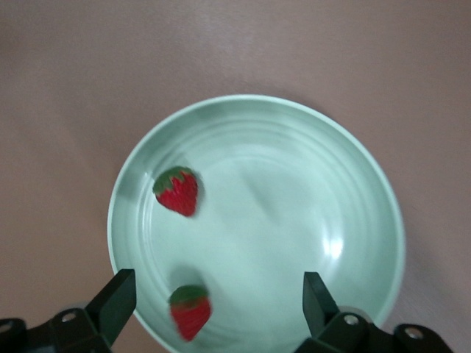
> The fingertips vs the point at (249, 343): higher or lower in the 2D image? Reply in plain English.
The fingertips are higher in the 2D image.
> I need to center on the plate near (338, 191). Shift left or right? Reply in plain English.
Right!
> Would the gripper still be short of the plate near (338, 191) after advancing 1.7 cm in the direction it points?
yes
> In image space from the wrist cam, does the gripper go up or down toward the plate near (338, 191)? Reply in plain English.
Should be up.
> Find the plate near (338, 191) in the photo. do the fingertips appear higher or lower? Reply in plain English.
The fingertips are lower in the photo.
